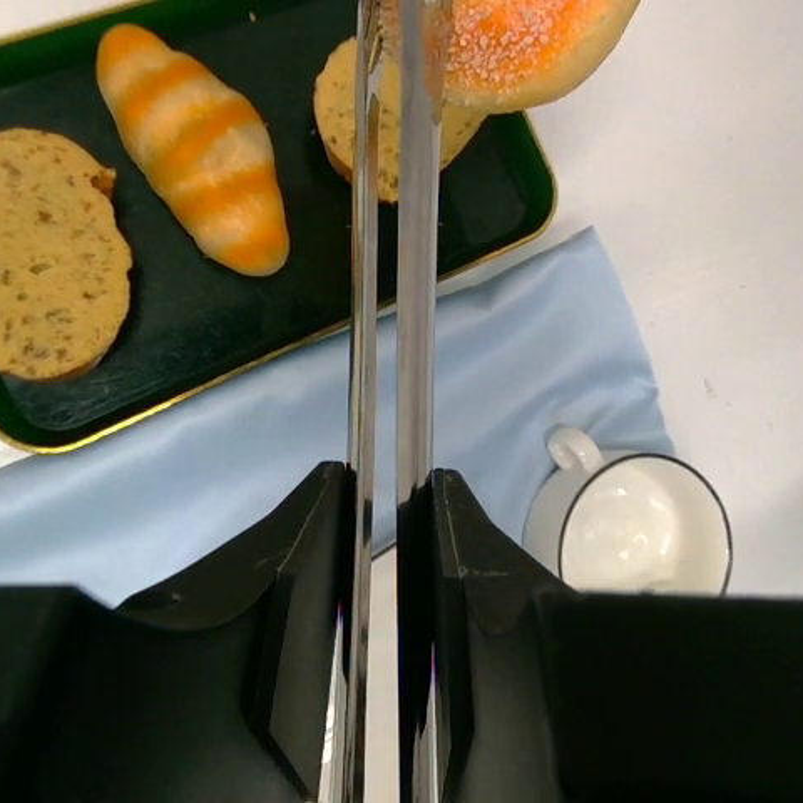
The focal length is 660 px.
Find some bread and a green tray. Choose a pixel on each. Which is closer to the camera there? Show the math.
Bread: pixel (34, 258), depth ≈ 28.9 cm
Green tray: pixel (204, 322), depth ≈ 33.1 cm
Comparison: 28.9 < 33.1
Closer: bread
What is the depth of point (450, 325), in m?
0.352
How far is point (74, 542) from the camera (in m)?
0.307
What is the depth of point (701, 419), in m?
0.417
